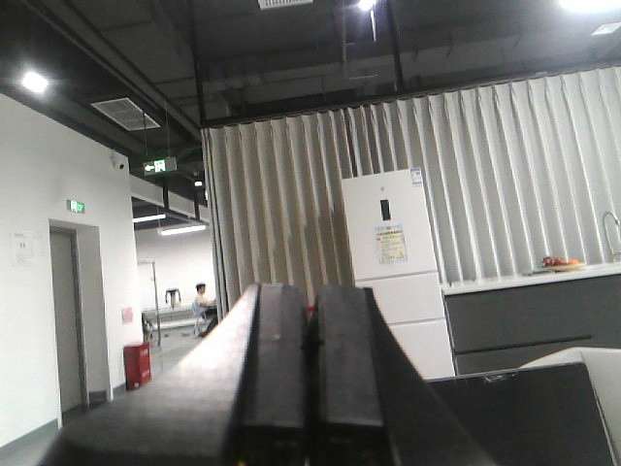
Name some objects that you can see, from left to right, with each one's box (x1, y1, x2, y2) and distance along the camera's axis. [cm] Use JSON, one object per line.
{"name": "grey curtain", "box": [204, 68, 621, 303], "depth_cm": 405.2}
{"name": "white refrigerator", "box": [342, 169, 455, 379], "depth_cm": 341.2}
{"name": "black flat panel", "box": [380, 200, 391, 221], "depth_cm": 342.8}
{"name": "black flat panel", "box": [431, 363, 614, 466], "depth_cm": 81.3}

